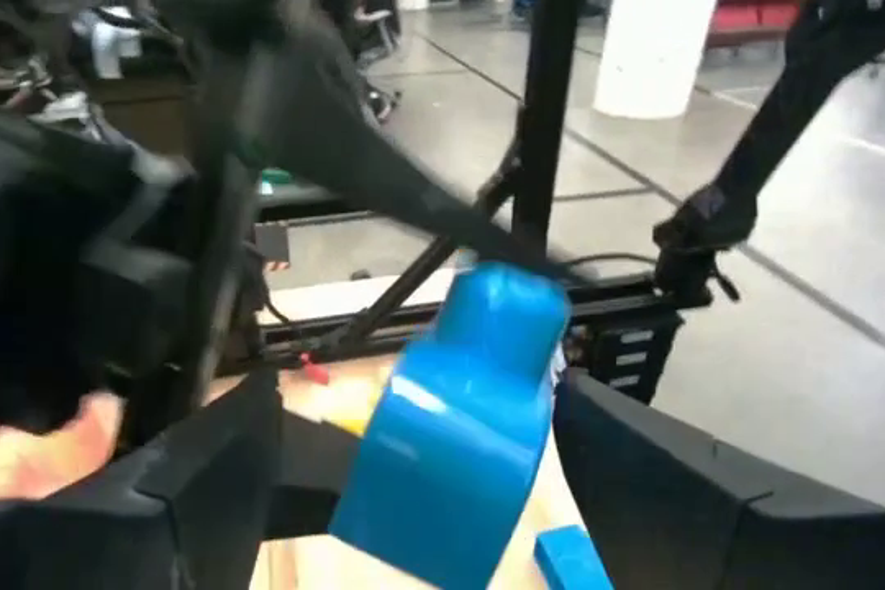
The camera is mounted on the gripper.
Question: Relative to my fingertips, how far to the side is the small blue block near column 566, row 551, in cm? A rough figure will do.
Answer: 14 cm to the right

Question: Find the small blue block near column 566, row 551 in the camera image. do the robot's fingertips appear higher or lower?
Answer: higher

